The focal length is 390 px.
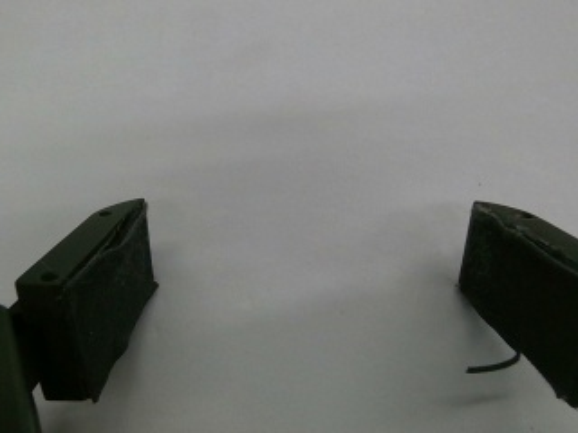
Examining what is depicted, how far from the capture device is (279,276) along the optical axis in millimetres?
95

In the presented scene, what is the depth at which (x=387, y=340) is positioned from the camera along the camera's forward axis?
9.0cm

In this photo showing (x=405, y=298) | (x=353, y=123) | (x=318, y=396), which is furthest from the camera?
(x=353, y=123)

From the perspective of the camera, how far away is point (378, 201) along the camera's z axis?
0.116 metres

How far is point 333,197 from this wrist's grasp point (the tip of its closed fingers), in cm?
1.6

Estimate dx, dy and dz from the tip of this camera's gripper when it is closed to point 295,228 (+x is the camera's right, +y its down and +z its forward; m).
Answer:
(-0.002, -0.004, -0.003)

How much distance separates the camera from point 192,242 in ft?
0.320

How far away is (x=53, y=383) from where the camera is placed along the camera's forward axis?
63 millimetres

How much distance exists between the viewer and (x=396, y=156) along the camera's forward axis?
4.62 inches

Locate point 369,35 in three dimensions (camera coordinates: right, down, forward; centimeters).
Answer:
(2.9, -6.7, 14.5)

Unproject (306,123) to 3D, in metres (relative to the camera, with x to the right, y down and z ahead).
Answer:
(0.005, -0.030, 0.126)

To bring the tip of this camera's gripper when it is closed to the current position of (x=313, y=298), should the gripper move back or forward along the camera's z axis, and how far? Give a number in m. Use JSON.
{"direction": "back", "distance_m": 0.021}

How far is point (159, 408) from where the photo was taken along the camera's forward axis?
81 millimetres

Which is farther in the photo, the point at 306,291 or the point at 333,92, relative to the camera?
the point at 333,92

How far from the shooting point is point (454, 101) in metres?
0.124

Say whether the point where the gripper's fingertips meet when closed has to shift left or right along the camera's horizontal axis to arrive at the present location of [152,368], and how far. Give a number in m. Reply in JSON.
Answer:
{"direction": "left", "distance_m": 0.033}

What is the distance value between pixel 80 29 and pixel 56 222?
0.279ft

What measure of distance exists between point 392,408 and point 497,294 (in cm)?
3.2

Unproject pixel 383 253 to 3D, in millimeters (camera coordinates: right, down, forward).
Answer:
(26, 10, 110)

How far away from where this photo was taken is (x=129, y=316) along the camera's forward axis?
0.078m

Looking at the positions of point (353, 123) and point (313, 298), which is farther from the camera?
point (353, 123)

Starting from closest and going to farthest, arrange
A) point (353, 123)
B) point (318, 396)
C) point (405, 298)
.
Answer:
point (318, 396) → point (405, 298) → point (353, 123)

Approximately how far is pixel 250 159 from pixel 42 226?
58 mm

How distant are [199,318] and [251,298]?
0.013 meters

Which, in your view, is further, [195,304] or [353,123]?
[353,123]

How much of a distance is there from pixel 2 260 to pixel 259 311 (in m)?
0.065
